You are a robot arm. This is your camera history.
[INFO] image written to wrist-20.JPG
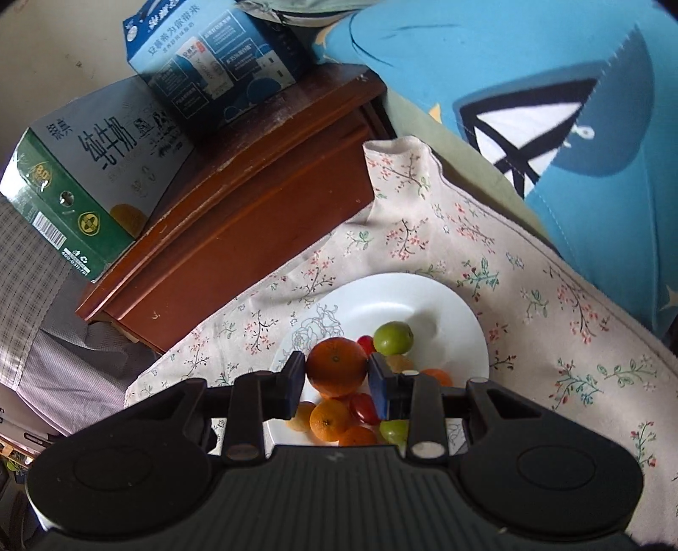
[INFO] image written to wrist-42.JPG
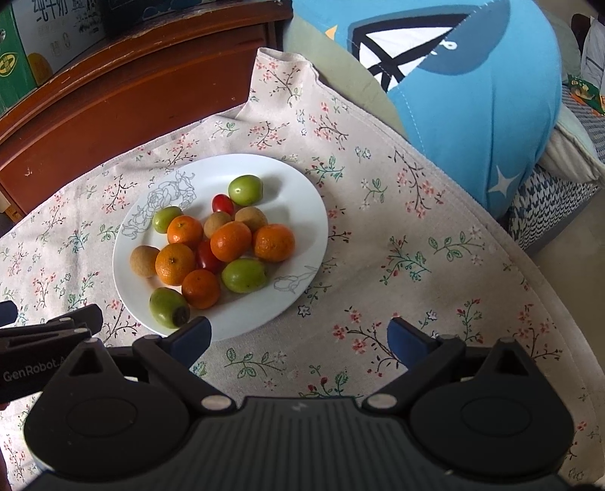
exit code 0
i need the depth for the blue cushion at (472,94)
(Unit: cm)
12 cm.
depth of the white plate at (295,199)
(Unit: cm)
26 cm.
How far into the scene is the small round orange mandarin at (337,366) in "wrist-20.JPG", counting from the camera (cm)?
14 cm.
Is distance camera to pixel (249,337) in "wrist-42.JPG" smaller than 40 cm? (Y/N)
Y.
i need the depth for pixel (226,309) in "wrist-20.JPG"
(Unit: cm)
42 cm.
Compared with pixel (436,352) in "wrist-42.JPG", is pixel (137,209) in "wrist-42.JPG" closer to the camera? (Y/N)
N.
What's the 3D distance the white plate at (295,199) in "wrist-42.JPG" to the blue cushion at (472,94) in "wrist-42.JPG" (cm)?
18 cm.
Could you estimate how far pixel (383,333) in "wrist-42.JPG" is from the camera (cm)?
20 cm.
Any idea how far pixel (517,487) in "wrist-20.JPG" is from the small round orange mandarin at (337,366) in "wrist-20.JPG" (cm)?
10 cm.
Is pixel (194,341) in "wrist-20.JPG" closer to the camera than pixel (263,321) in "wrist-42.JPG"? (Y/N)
N.
